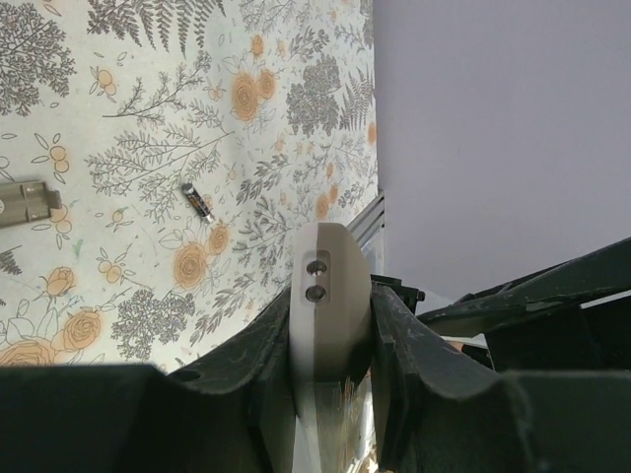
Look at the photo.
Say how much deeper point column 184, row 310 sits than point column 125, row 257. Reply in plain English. by 0.062 meters
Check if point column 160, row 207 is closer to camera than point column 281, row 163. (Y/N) Y
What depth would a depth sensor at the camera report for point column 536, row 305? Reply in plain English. Roughly 0.178 meters.
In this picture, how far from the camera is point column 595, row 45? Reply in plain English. 0.580 meters or so.
